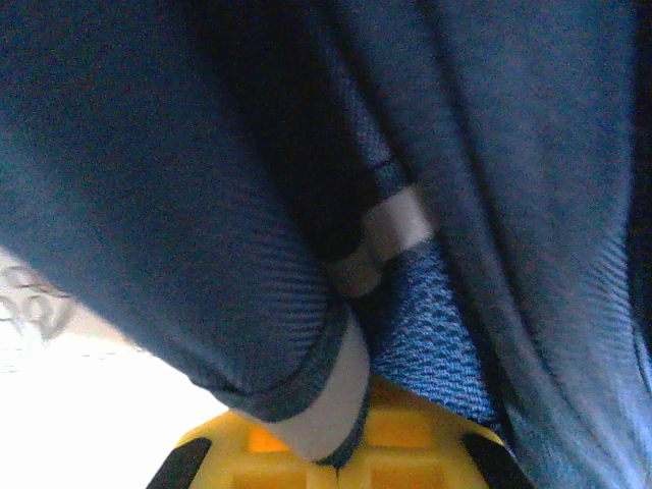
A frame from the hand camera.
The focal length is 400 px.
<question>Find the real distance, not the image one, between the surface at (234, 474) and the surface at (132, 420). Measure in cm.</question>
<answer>Around 4.9 cm.</answer>
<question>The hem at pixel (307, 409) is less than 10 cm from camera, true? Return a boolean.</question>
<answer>true</answer>
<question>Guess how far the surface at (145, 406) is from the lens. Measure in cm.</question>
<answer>Around 9.5 cm.</answer>
